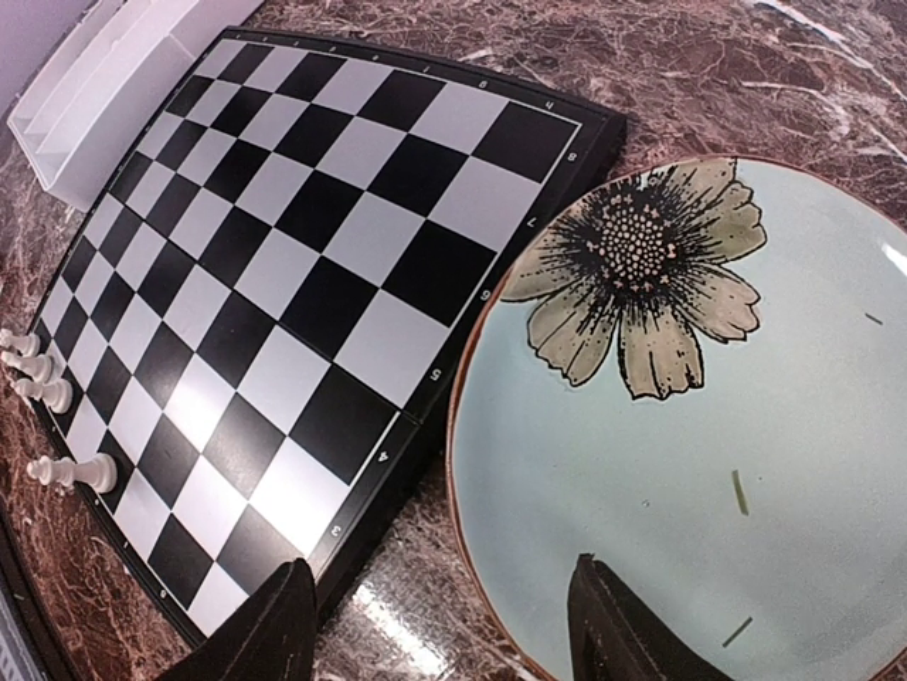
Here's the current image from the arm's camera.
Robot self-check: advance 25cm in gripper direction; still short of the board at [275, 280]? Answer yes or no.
no
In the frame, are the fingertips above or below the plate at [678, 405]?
below
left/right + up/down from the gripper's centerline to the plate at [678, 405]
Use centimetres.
right 8cm; up 1cm
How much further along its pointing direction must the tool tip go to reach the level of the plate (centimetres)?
6cm
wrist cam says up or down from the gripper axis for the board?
up
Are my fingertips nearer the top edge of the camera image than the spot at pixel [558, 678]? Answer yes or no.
yes
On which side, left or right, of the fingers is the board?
left
